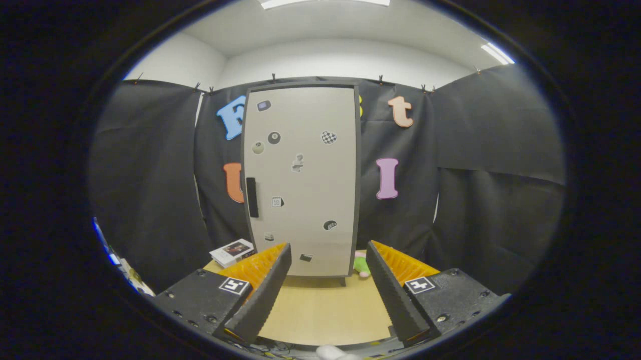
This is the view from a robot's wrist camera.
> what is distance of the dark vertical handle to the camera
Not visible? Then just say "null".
Approx. 21.0 inches.
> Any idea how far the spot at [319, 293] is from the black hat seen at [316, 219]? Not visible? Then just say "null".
null
